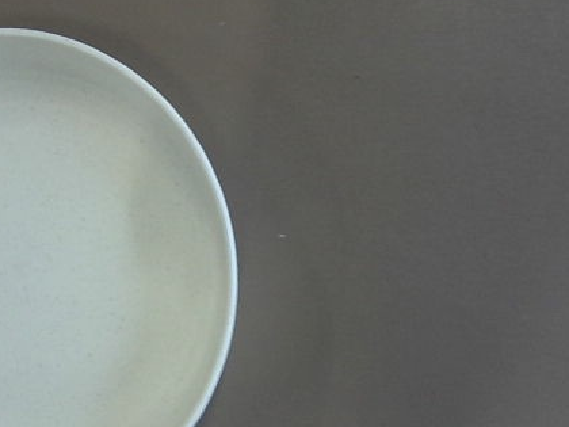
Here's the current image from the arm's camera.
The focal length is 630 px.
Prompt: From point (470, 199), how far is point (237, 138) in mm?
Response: 97mm

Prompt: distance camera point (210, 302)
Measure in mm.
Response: 260mm

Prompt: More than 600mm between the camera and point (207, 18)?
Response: No

